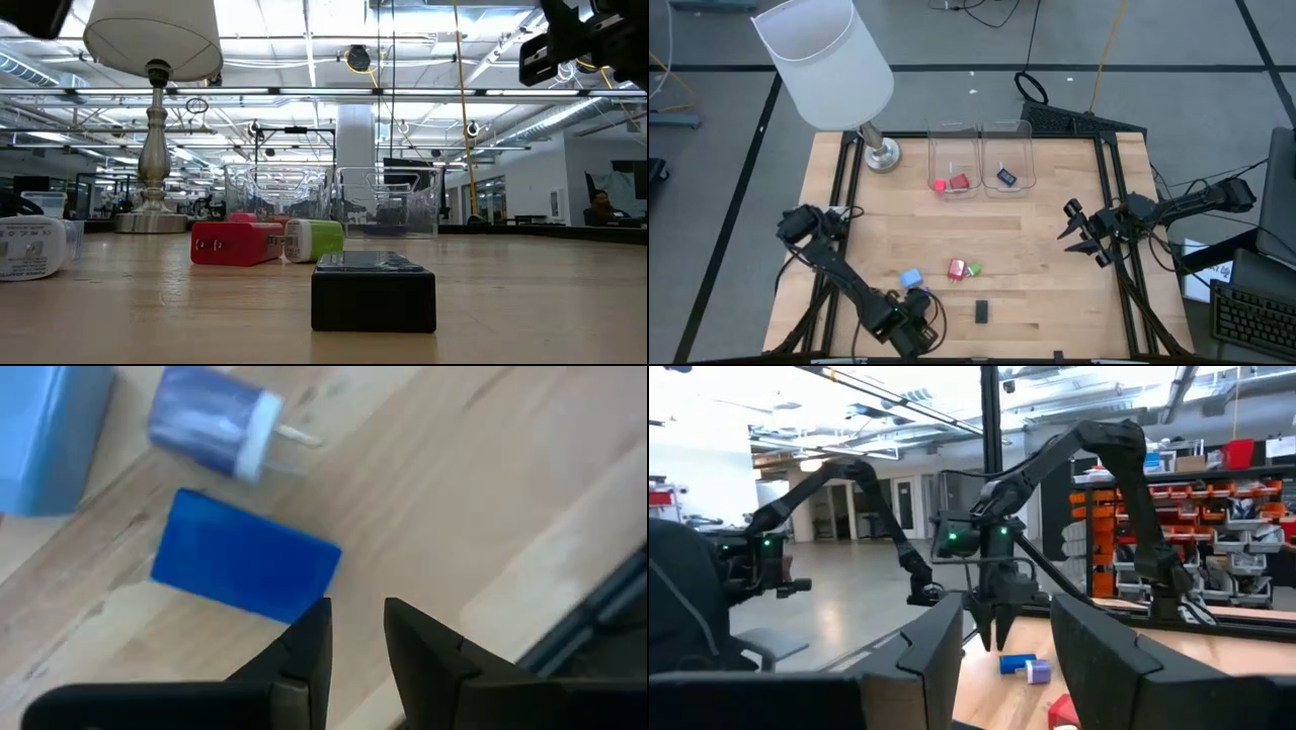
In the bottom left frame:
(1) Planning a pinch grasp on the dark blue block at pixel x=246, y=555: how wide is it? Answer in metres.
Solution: Roughly 0.036 metres.
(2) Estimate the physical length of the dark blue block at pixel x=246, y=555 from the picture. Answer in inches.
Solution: About 2.5 inches, I think.
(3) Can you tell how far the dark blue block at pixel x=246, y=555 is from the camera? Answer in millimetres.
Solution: It's 123 millimetres away.
